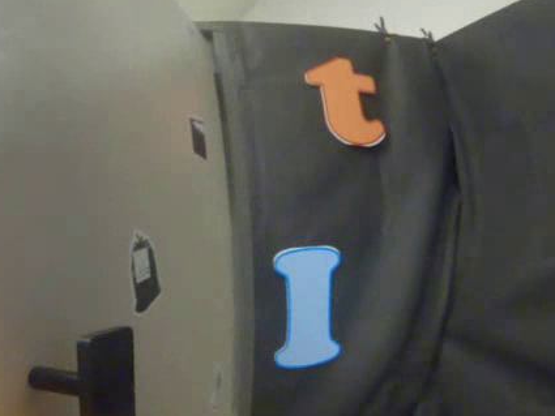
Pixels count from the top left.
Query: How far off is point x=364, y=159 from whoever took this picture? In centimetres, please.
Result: Around 101 centimetres.
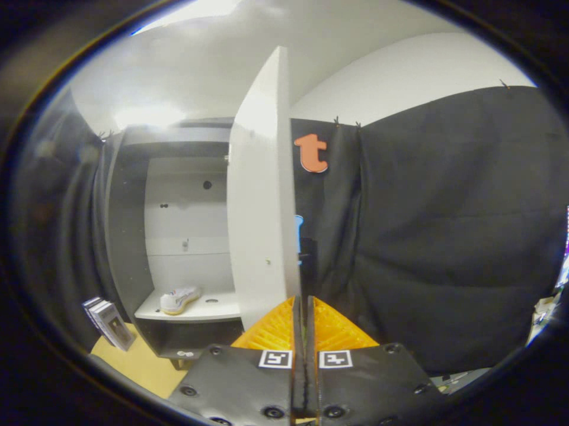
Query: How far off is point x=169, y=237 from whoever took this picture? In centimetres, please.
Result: Around 64 centimetres.
